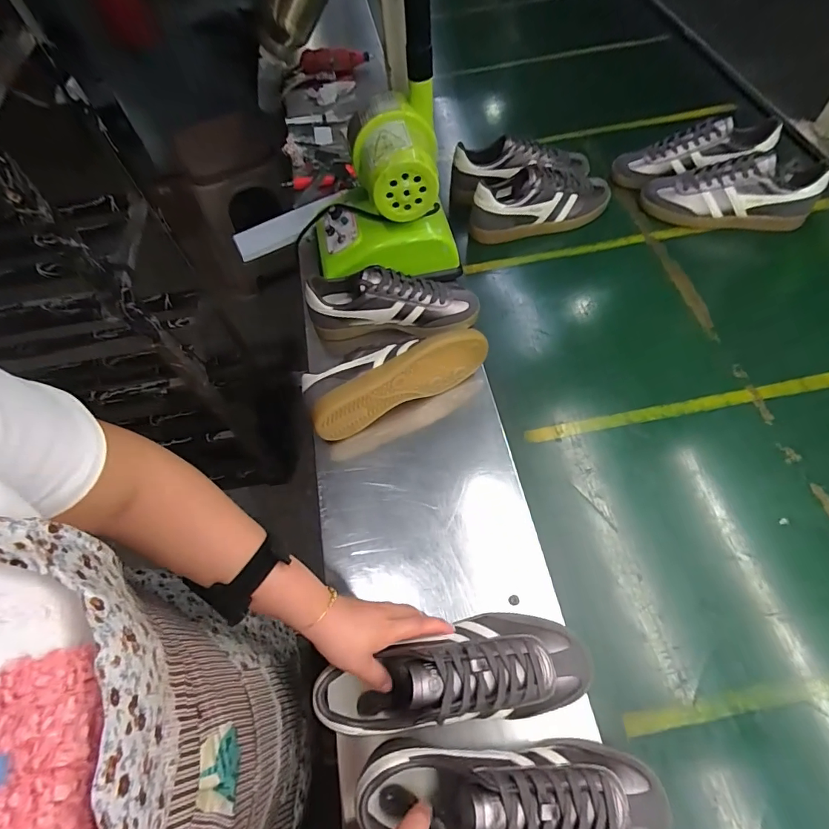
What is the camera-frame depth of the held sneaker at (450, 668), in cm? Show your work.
Edges: (312, 694), (589, 661)
Real size across the line of sight: about 27.5 cm
Apparent size = sqrt((589 - 312)^2 + (694 - 661)^2) = 279 px
Focal length: about 450 px
Depth = focal length * real size / apparent size = 450 * 27.5 / 279 = 44.4 cm
